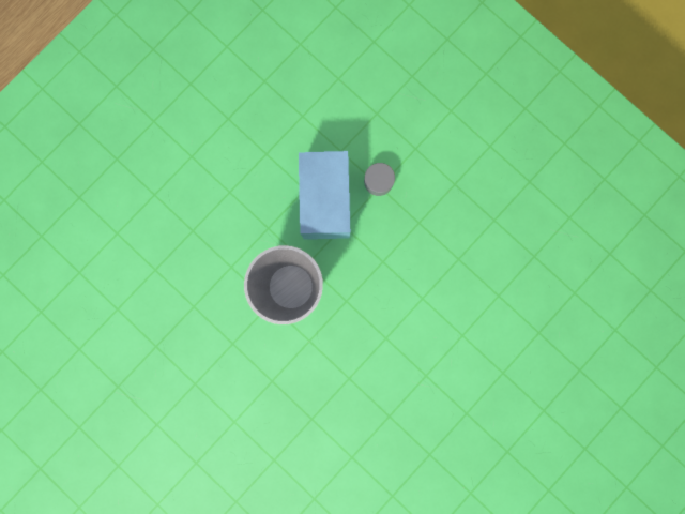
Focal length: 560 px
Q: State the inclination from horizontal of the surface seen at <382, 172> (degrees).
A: 0
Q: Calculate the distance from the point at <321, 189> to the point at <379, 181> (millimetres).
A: 71
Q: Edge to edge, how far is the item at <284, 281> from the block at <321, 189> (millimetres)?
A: 20
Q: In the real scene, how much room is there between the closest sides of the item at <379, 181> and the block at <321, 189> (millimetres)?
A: 18
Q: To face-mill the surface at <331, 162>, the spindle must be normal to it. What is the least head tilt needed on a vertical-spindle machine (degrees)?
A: 0
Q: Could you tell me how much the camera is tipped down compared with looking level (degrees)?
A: 86
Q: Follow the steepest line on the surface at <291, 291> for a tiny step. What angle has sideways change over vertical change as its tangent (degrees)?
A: 90
